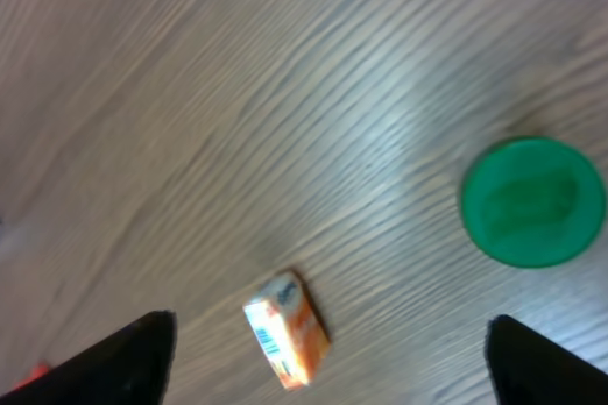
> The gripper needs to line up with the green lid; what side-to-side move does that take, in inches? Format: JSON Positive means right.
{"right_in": 3.8}
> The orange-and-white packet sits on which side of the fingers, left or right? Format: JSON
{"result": "left"}
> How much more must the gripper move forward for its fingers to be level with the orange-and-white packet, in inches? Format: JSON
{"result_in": 5.7}
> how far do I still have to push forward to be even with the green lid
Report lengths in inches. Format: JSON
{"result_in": 3.7}
